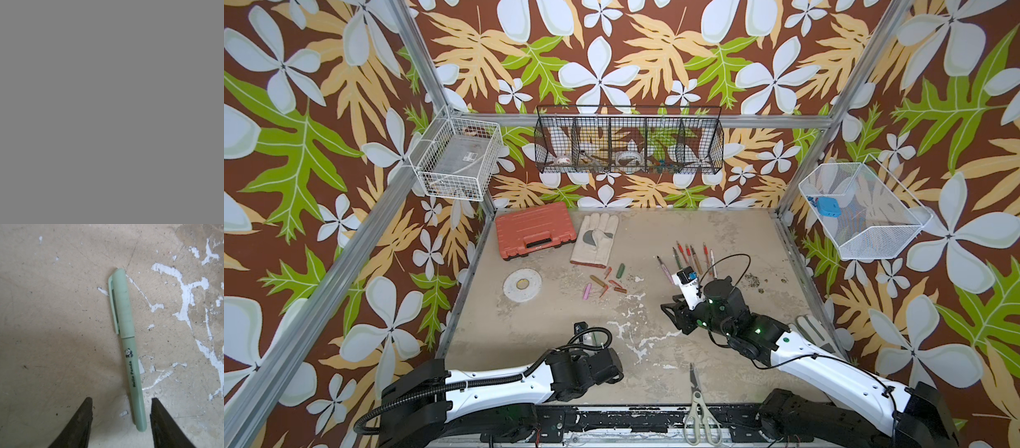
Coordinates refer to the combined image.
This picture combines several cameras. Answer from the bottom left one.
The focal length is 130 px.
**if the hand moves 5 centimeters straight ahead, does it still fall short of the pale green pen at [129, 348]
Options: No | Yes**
No

